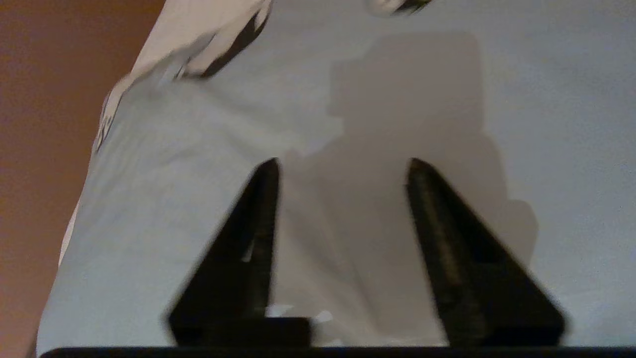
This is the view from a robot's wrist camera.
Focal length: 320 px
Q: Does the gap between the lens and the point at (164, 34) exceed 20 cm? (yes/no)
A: yes
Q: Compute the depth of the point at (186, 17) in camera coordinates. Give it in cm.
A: It's about 50.2 cm away.
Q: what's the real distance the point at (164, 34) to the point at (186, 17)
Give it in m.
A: ~0.047 m
